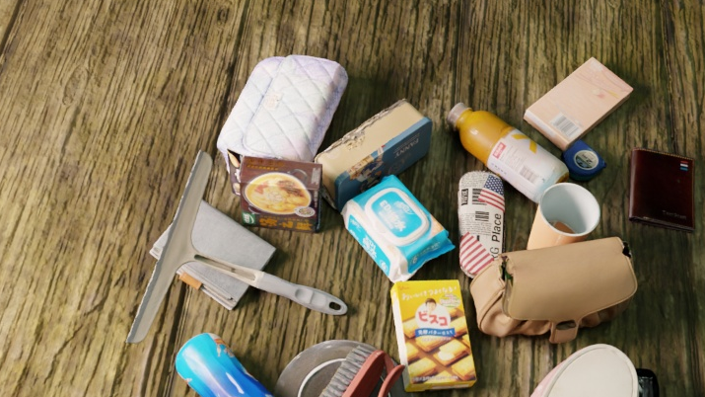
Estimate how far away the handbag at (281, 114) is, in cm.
125.6
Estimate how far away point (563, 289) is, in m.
1.08
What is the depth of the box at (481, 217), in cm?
123.5
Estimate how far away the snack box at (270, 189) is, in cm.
118.3
